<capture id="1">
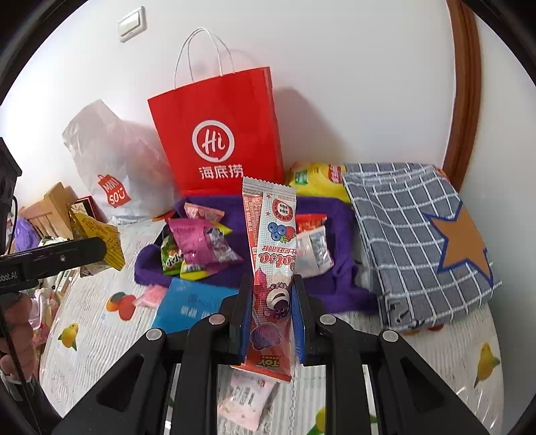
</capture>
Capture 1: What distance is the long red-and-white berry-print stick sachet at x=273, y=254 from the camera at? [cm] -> 10.9 cm.
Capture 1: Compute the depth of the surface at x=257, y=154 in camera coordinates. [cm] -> 34.5 cm.
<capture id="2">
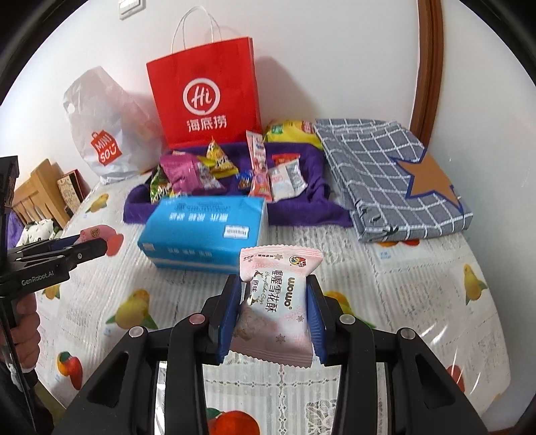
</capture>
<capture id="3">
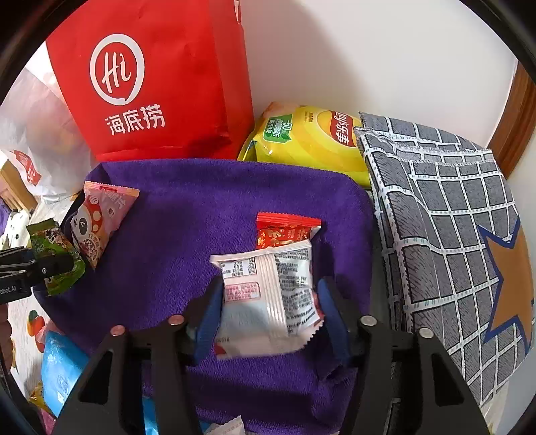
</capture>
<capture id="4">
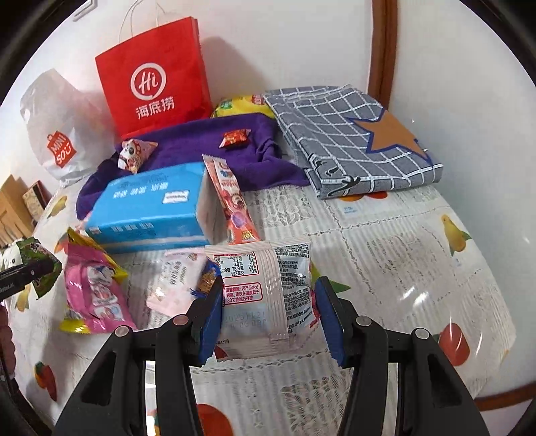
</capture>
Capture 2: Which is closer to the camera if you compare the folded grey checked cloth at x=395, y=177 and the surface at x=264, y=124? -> The folded grey checked cloth at x=395, y=177.
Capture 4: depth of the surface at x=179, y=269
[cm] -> 17.6 cm.
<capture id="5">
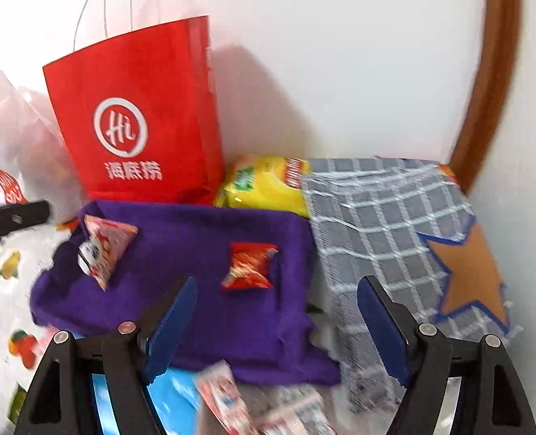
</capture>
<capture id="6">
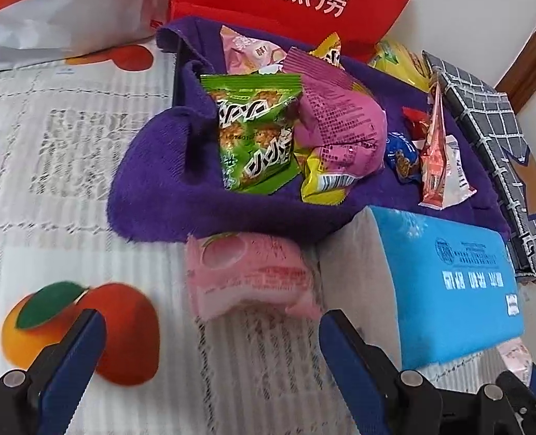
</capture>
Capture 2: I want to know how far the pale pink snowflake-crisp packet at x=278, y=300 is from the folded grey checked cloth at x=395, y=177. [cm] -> 35.6 cm.
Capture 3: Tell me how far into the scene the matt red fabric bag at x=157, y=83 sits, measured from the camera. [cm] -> 12.7 cm.
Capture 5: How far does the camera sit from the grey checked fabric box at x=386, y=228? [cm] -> 30.8 cm.
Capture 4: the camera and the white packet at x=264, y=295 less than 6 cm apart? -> No.
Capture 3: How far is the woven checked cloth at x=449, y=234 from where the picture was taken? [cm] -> 14.7 cm.
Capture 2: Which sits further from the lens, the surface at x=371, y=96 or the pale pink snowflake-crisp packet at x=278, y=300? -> The surface at x=371, y=96.
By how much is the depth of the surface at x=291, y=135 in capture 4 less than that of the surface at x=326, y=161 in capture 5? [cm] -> 8.1 cm.
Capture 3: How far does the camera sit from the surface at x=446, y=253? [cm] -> 13.6 cm.
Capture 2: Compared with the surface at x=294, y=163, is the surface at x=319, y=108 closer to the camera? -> No.
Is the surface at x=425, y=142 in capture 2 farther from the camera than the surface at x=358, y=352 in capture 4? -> Yes.
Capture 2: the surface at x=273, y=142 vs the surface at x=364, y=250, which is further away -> The surface at x=273, y=142.
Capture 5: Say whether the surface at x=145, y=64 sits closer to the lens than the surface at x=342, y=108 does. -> Yes.
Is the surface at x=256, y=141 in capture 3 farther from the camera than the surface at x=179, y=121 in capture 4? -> No.
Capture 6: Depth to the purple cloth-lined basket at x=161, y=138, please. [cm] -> 15.3 cm.
